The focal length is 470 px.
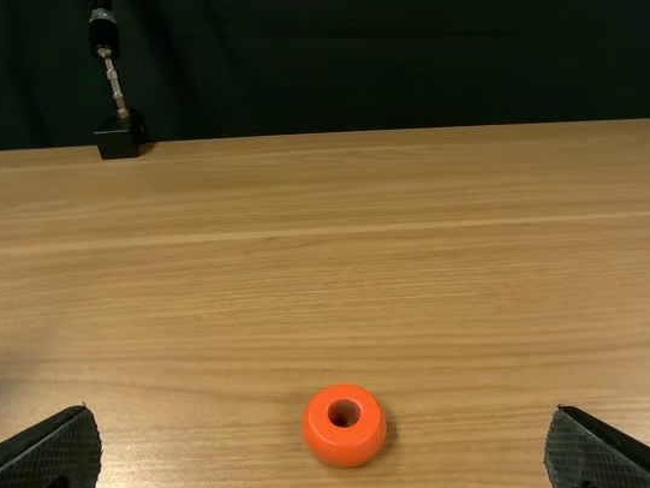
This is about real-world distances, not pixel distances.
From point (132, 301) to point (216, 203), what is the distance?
14.9 cm

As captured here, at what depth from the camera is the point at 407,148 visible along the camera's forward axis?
0.56m

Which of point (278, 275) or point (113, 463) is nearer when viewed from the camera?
point (113, 463)

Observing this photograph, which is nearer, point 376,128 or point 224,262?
point 224,262

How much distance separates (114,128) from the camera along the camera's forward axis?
0.57 metres

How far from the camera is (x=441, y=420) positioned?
256mm

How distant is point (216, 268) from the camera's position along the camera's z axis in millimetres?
379

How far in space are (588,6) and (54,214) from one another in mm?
683

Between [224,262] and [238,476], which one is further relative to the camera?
[224,262]

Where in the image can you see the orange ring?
(346, 426)

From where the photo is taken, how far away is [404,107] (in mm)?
682

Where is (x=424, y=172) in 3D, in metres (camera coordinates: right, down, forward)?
(0.108, -0.077, 0.509)

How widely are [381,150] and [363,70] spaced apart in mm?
165

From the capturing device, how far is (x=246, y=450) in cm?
24.4

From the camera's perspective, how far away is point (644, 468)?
6.5 cm

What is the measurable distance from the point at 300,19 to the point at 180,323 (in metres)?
0.47

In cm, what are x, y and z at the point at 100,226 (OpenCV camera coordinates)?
(-21.3, -1.7, 43.9)

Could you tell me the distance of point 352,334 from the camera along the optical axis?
31.2 centimetres
